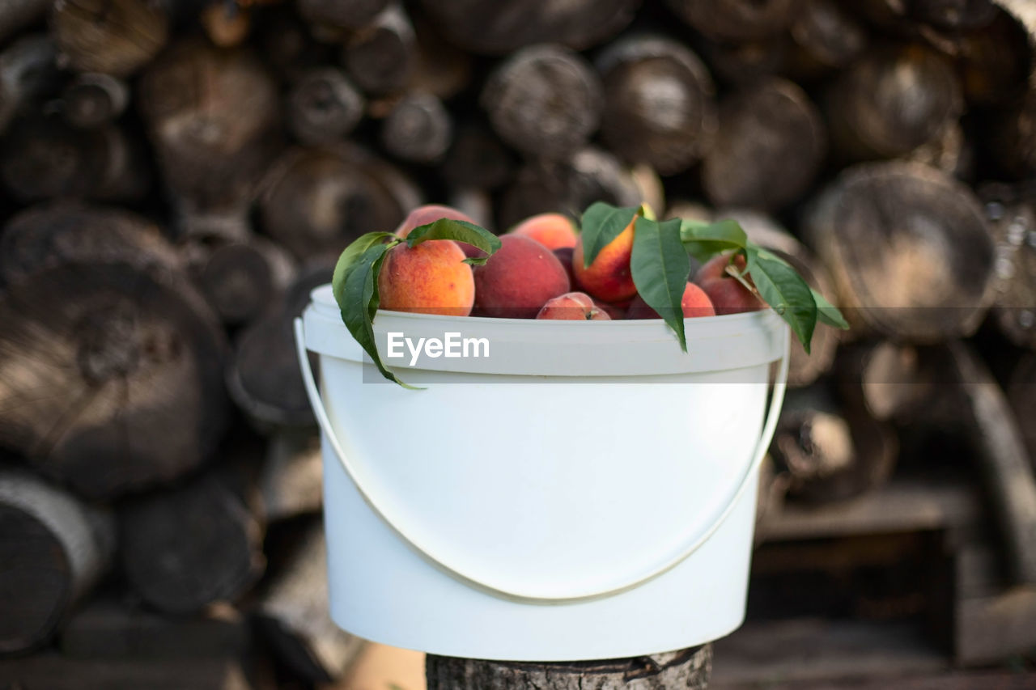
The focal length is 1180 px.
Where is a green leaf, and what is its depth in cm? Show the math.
Pixel: (365, 302)
Endpoints: (361, 254), (382, 375)
Apparent size = √((382 - 361)² + (375 - 254)²) = 123 px
Real size ≈ 7.6 cm
Distance from the camera = focal length · real size / apparent size = 1180 · 7.6 / 123 = 72.9 cm
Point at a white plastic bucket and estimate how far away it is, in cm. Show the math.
Pixel: (544, 480)
Endpoints: (324, 493), (755, 472)
Apparent size = √((755 - 324)² + (493 - 472)²) = 432 px
Real size ≈ 27.7 cm
Distance from the camera = focal length · real size / apparent size = 1180 · 27.7 / 432 = 75.7 cm
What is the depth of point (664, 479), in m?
0.76
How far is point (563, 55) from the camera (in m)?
1.21
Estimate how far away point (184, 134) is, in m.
1.21
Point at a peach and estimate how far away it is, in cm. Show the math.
Pixel: (518, 279)
Endpoints: (474, 299), (559, 261)
Apparent size = √((559 - 474)² + (299 - 261)²) = 93 px
Real size ≈ 6.4 cm
Distance from the camera = focal length · real size / apparent size = 1180 · 6.4 / 93 = 81.2 cm
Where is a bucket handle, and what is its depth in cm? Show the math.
Pixel: (510, 591)
Endpoints: (348, 476), (742, 493)
Apparent size = √((742 - 348)² + (493 - 476)²) = 394 px
Real size ≈ 26.7 cm
Distance from the camera = focal length · real size / apparent size = 1180 · 26.7 / 394 = 80.0 cm
